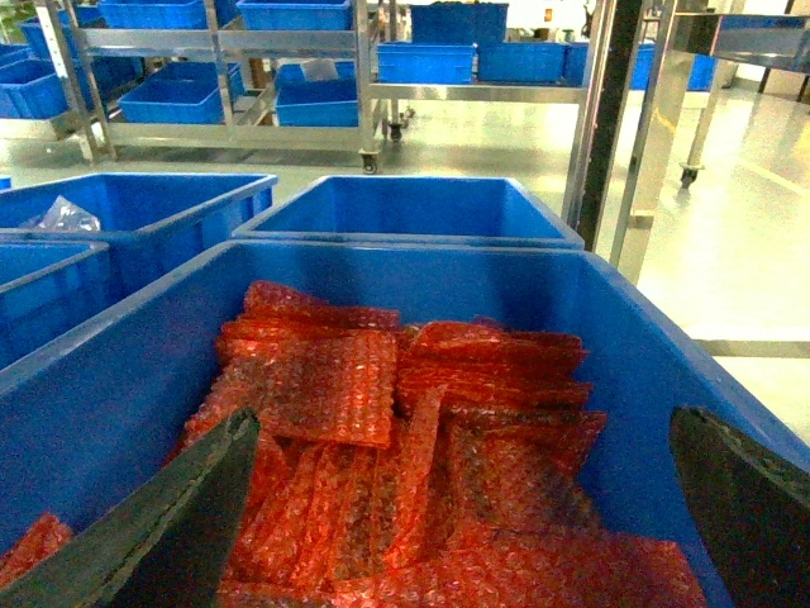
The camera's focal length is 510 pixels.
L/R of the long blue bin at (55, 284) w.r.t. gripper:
Left.
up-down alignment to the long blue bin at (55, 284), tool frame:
11 centimetres down.
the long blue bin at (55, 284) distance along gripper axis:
28 centimetres.
